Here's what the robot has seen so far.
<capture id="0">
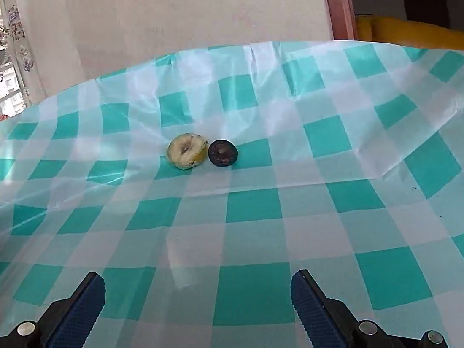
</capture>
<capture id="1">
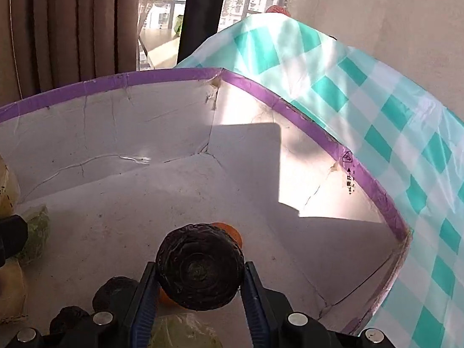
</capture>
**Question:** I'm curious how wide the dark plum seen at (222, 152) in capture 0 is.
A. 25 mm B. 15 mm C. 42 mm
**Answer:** C

